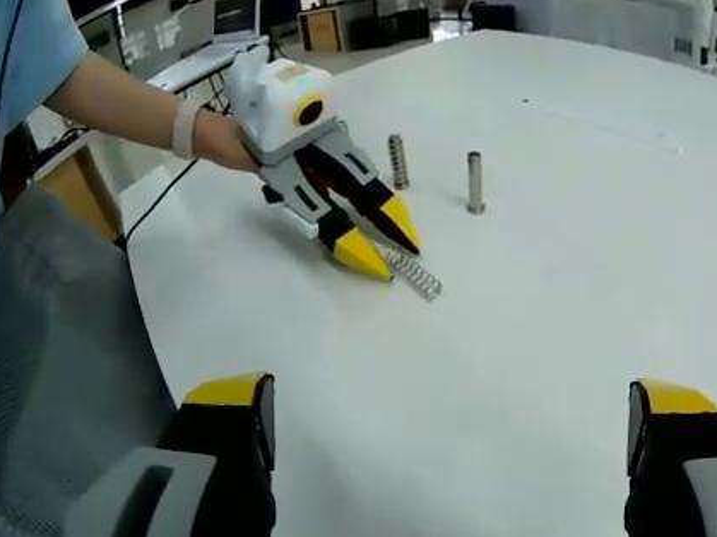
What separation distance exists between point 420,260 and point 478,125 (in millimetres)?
267

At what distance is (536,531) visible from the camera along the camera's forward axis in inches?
5.19

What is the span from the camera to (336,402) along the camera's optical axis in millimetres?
219

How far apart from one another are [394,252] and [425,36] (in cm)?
514.2

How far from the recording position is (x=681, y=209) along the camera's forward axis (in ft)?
0.802

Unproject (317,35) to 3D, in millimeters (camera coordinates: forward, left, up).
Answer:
(4359, 754, 3219)

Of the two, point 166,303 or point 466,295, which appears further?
point 166,303

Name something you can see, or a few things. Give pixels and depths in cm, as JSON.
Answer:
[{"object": "bare metal pin", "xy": [478, 182], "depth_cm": 29.5}, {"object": "loose steel spring", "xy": [416, 271], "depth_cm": 27.6}]

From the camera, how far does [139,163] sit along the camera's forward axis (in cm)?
274.7

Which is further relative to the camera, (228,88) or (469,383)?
(228,88)

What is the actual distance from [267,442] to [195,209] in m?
0.417

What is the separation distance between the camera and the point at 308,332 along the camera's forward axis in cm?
26.4

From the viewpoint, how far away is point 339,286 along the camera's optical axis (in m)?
0.290

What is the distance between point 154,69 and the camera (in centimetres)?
441.0

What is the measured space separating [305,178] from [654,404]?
0.875 feet

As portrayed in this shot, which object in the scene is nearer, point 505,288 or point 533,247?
point 505,288

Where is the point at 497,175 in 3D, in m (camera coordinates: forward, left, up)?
(0.350, -0.143, 0.097)

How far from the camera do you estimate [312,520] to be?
167 millimetres
